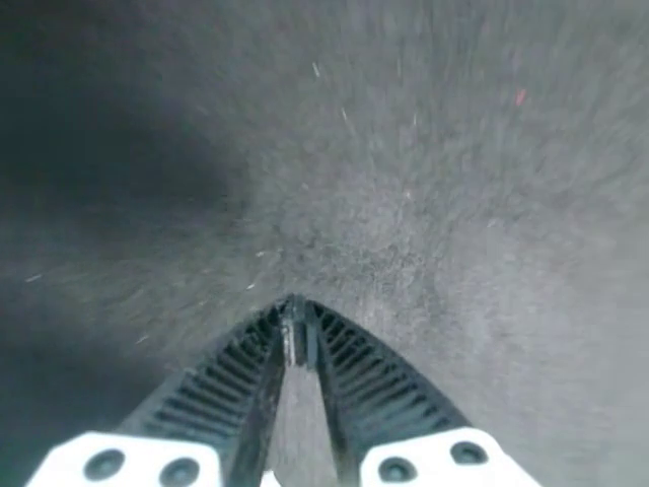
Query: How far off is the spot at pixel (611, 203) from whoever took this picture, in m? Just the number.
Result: 0.175
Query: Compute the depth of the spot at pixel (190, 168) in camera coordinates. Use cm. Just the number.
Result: 16.4
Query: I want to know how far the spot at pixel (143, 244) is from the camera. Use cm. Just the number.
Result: 16.8
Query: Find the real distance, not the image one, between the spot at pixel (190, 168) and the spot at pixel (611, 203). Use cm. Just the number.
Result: 15.8
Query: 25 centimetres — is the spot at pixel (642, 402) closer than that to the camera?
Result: yes
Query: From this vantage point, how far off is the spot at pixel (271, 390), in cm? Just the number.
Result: 11.0
